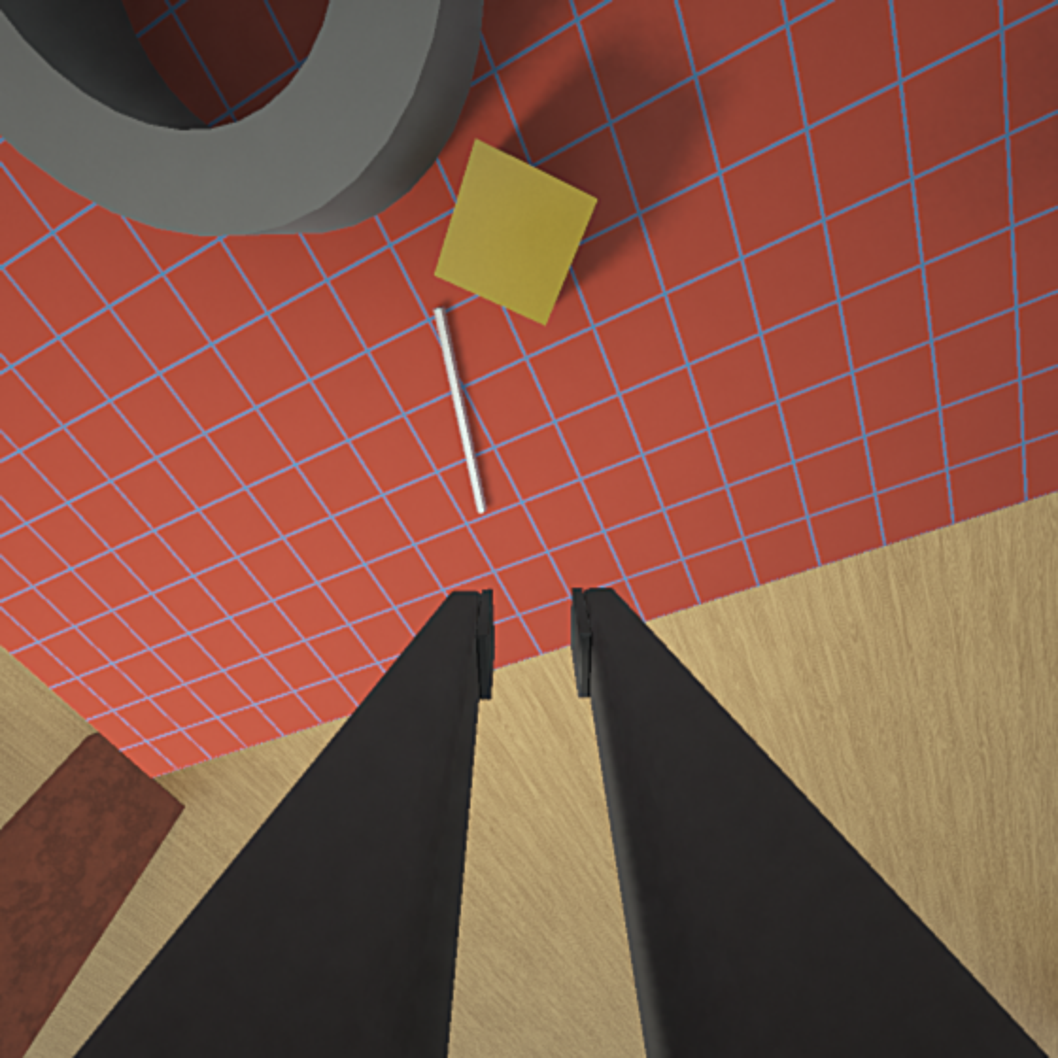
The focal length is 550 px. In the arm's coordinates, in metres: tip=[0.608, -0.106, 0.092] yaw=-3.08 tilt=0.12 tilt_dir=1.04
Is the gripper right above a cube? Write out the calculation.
Cube: at (512, 233)
Spot straight below the gripper: (546, 432)
Offset right in the image ≈ -0.007 m
Offset up in the image ≈ 0.063 m
Image right, in the arm's axes = (cos(yaw), sin(yaw)) = (cos(-3.08), sin(-3.08)) = (-0.998, -0.062)
Image up, in the arm's axes = (-sin(yaw), cos(yaw)) = (0.062, -0.998)
Move = offset right × image right + offset up × image up = -0.007 × (-0.998, -0.062) + 0.063 × (0.062, -0.998) = (0.011, -0.062) m
Goal = tip + move = (0.608, -0.106) + (0.011, -0.062) = (0.619, -0.168) m
Length of the move = √(0.011² + (-0.062)²) = 0.063 m
Lined up (within 0.02 m)? 0.063 ≥ 0.02, so no
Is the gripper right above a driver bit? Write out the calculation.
Driver bit: at (460, 407)
Spot straight below the gripper: (546, 432)
Offset right in the image ≈ -0.029 m
Offset up in the image ≈ 0.010 m
Image right, in the arm's axes = (cos(yaw), sin(yaw)) = (cos(-3.08), sin(-3.08)) = (-0.998, -0.062)
Image up, in the arm's axes = (-sin(yaw), cos(yaw)) = (0.062, -0.998)
Move = offset right × image right + offset up × image up = -0.029 × (-0.998, -0.062) + 0.010 × (0.062, -0.998) = (0.030, -0.008) m
Goal = tip + move = (0.608, -0.106) + (0.030, -0.008) = (0.638, -0.114) m
Length of the move = √(0.030² + (-0.008)²) = 0.031 m
Lined up (within 0.02 m)? 0.031 ≥ 0.02, so no
